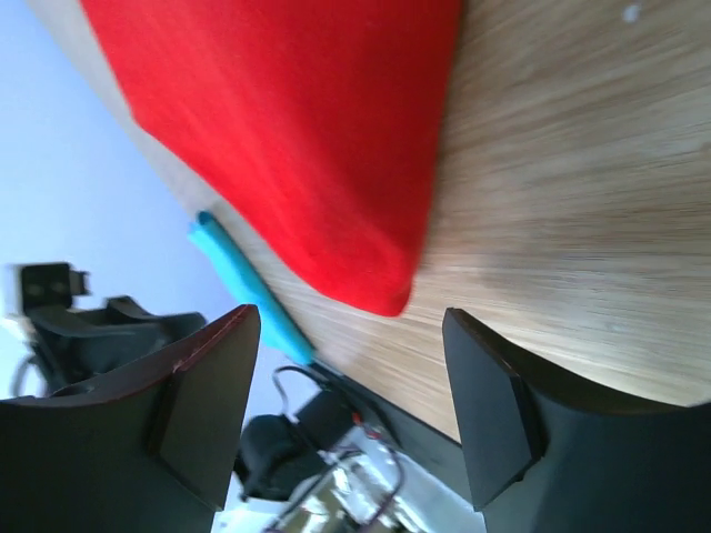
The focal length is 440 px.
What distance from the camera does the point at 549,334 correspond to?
5.84 inches

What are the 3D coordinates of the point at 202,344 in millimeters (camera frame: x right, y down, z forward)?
(-38, 19, 106)

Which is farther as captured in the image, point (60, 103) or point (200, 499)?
point (60, 103)

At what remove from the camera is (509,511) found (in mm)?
86

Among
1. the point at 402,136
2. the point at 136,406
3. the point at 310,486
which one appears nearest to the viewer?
the point at 136,406

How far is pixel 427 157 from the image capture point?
4.96 inches

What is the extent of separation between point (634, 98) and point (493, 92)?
0.032 metres

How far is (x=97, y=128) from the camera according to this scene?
0.662 meters

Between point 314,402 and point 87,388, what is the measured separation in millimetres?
458

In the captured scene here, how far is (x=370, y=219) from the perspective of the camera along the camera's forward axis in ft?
0.461

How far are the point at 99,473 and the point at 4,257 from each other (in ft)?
2.408

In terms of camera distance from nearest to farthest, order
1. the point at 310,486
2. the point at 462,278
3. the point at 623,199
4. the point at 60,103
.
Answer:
the point at 623,199, the point at 462,278, the point at 310,486, the point at 60,103

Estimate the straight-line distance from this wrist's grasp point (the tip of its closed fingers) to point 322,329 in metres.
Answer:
0.283

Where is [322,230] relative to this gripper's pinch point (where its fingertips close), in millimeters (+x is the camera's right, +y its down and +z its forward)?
(-9, -31, 6)

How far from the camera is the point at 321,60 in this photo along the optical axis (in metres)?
0.111

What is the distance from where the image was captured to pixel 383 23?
0.100 metres

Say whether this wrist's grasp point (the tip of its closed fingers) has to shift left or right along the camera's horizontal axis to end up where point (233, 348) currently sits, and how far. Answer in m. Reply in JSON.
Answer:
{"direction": "left", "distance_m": 0.031}

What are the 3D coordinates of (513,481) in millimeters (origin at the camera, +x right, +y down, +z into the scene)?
(30, 42, 83)

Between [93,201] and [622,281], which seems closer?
[622,281]

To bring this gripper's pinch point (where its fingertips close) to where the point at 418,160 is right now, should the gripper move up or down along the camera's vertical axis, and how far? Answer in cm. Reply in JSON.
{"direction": "up", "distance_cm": 4.9}

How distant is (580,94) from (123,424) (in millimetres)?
102

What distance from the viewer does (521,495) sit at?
8.0cm

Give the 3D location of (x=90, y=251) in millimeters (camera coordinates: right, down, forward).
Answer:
(-413, -23, 668)

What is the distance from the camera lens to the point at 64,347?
11.98 inches

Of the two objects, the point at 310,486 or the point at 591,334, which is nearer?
the point at 591,334

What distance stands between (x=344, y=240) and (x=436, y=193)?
1.39 inches

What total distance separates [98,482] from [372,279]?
0.114 meters
